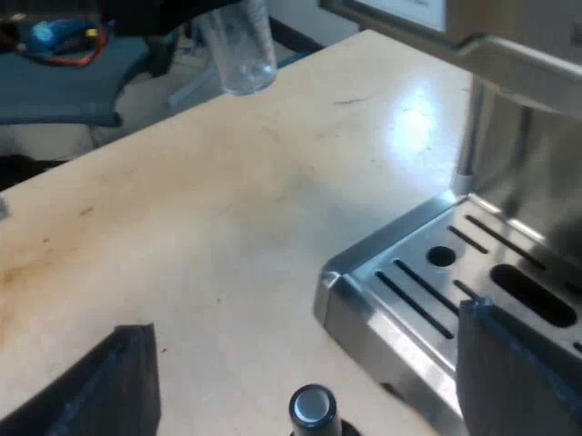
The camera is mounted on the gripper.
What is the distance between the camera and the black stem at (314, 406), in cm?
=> Somewhere near 28 centimetres.
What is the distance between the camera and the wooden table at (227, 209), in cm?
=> Somewhere near 52 centimetres.
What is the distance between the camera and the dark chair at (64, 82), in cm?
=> Somewhere near 135 centimetres.
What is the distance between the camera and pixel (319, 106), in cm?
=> Somewhere near 62 centimetres.
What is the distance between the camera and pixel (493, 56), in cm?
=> Somewhere near 18 centimetres.
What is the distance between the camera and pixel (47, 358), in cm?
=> Somewhere near 42 centimetres.
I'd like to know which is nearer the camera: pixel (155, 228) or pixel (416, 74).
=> Pixel (155, 228) is the nearer one.
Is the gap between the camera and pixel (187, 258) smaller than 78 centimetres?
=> yes
